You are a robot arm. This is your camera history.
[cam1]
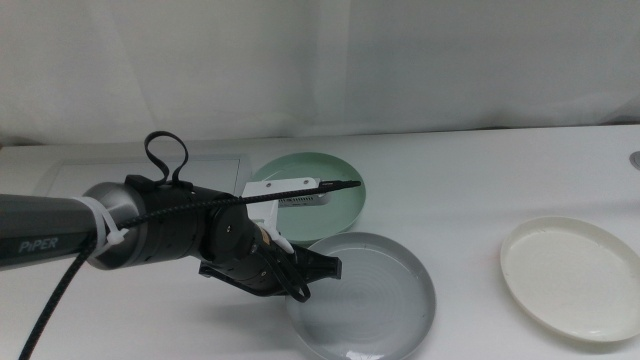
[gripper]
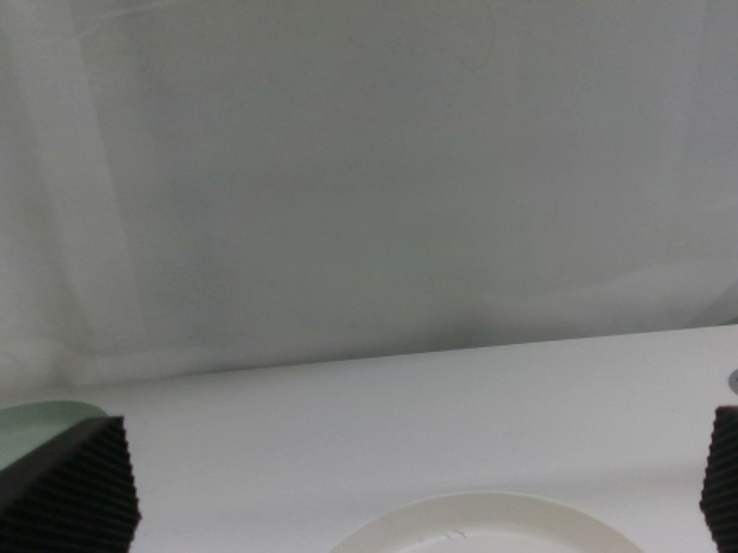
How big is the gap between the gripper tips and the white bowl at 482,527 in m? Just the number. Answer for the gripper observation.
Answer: 0.295
